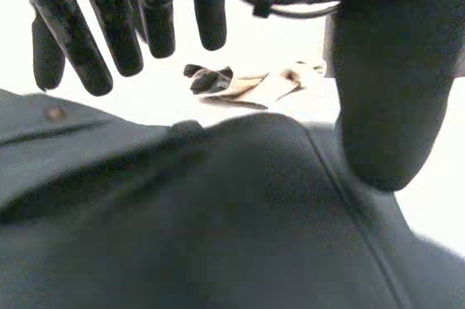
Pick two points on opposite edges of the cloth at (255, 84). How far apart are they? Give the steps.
Physical size ≈ 24.8 cm
Edges: (190, 87), (318, 83)
Size in pixels = √((318 - 190)² + (87 - 83)²) = 128 px
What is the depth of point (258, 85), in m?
0.543
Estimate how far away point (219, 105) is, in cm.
60.5
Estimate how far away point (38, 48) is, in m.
0.254
